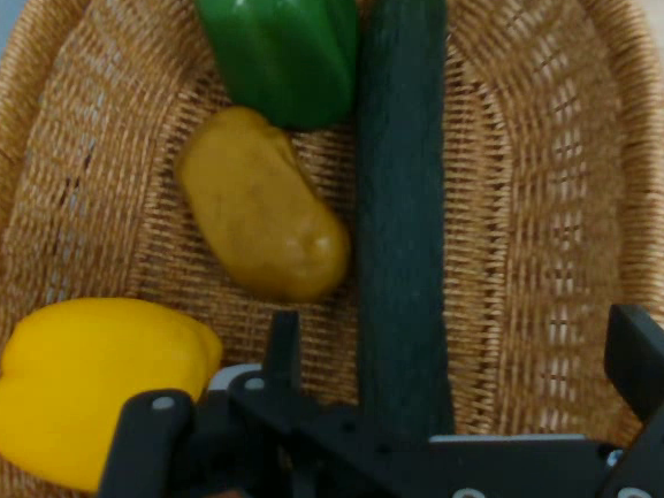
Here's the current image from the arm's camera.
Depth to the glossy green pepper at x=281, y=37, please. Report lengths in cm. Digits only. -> 27.9
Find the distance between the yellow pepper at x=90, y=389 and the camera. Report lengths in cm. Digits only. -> 24.3
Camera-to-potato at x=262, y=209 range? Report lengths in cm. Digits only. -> 28.1
